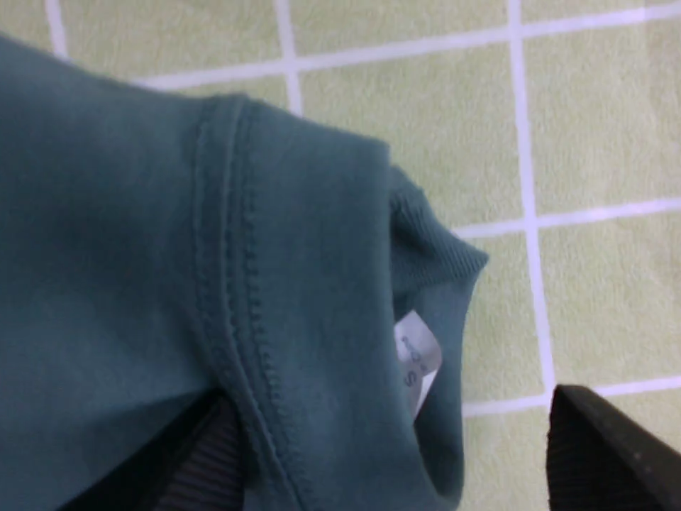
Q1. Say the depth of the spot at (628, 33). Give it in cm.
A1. Maybe 13.9 cm.

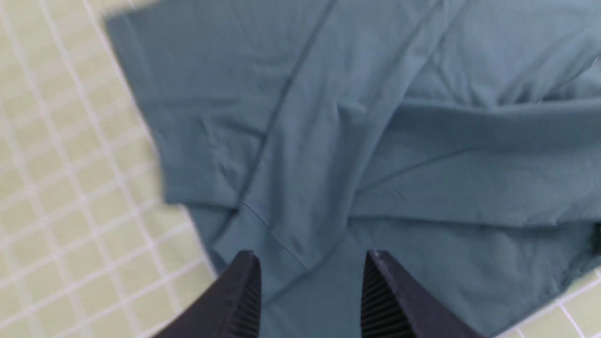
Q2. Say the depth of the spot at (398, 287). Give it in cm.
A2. Maybe 9.2 cm.

